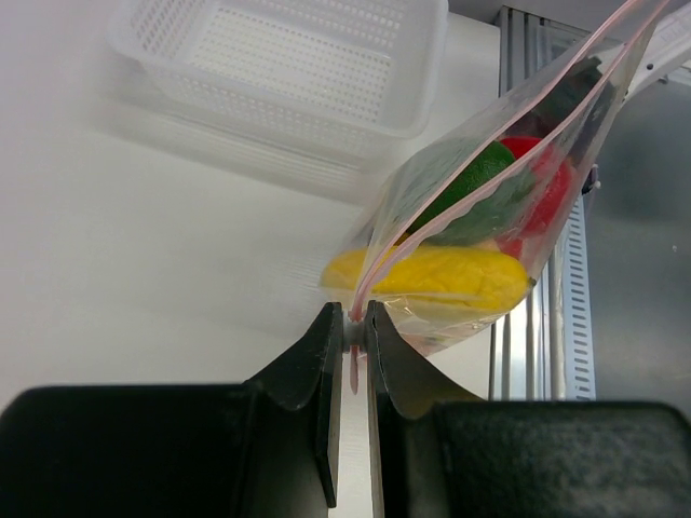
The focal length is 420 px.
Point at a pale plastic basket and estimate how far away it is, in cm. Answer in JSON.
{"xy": [322, 76], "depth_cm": 58.5}
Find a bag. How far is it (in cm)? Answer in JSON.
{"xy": [481, 254], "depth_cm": 24.3}
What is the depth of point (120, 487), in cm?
2.9
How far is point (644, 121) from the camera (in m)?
0.685
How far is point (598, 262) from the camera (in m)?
0.564
